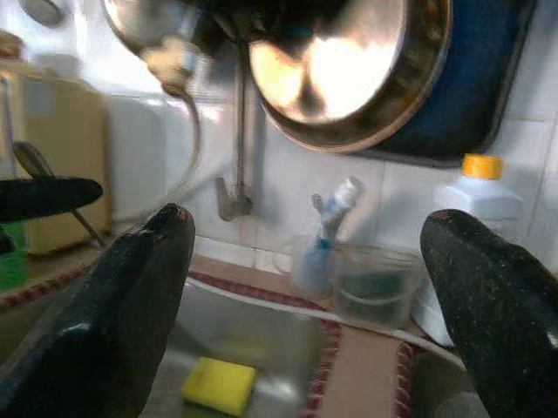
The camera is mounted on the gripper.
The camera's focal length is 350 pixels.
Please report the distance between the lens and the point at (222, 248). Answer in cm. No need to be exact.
64

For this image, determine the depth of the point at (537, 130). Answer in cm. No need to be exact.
44

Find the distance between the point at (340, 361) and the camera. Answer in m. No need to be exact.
0.39

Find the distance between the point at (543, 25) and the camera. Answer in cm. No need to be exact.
42

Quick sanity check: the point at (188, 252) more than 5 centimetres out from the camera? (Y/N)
Y

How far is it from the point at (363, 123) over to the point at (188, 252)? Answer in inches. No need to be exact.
15

